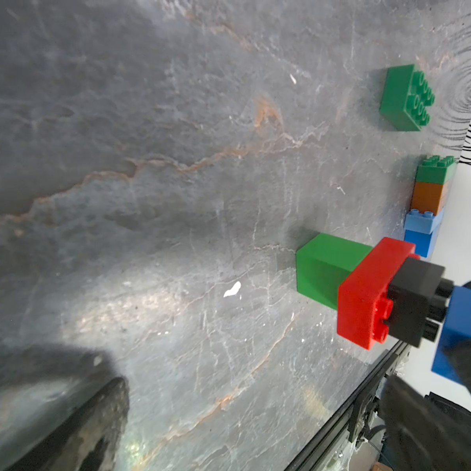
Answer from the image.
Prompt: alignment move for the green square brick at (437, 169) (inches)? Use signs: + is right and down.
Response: (9.1, -0.5)

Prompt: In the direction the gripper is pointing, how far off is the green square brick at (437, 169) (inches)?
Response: 10.5

